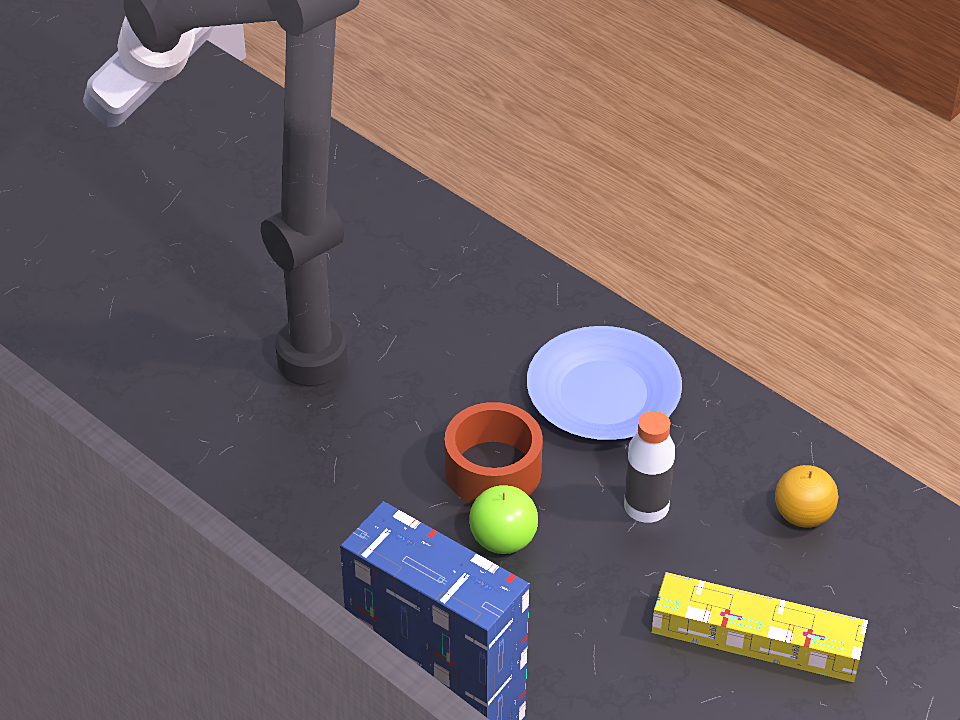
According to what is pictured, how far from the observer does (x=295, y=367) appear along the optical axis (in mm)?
2162

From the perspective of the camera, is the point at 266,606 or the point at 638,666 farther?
the point at 638,666

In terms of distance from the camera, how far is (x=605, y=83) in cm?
351.8

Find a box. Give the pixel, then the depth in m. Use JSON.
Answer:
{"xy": [441, 608], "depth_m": 1.725}

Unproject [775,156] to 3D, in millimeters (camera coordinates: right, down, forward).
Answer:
(476, -328, 3392)

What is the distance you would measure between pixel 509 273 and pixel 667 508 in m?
0.370

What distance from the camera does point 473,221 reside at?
2.355m

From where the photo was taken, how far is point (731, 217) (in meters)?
3.292

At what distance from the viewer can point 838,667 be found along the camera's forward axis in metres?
1.919

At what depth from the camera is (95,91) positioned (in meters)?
2.080

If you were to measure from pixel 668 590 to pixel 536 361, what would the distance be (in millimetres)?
331

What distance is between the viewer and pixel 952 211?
10.836ft

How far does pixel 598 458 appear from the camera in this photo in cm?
211.5

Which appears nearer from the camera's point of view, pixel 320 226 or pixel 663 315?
pixel 320 226

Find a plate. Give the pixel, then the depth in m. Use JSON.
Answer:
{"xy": [602, 381], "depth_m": 2.182}

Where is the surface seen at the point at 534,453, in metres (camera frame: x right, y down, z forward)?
(0.053, 0.091, 2.055)

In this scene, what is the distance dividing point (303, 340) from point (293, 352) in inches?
0.86

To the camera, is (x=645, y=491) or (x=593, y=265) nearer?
(x=645, y=491)

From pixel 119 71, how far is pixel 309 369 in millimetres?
355
